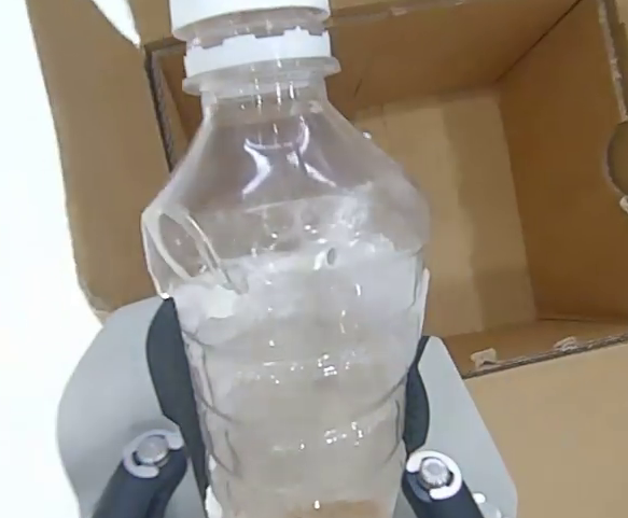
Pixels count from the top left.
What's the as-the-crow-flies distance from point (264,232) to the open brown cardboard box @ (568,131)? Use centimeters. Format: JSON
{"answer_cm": 38.8}
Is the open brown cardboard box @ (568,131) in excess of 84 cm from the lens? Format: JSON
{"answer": false}
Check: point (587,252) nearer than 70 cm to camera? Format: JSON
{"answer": true}
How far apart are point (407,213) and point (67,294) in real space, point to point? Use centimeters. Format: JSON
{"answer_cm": 42.9}
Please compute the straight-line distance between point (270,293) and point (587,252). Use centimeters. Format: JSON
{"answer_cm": 39.0}
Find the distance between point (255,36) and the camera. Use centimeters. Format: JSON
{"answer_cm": 10.2}
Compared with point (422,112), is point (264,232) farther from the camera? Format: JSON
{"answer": false}
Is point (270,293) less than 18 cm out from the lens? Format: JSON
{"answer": true}
